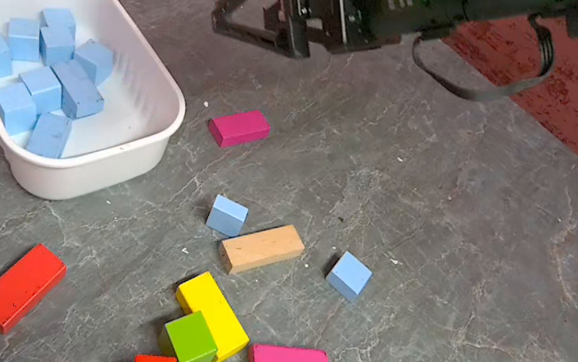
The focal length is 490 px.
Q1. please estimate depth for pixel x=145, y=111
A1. 48.5 cm, roughly.

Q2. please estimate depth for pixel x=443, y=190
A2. 60.0 cm, roughly.

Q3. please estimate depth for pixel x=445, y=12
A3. 28.4 cm, roughly.

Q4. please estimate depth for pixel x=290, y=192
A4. 51.0 cm, roughly.

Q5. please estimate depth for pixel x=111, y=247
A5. 39.7 cm, roughly.

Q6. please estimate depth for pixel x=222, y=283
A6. 41.9 cm, roughly.

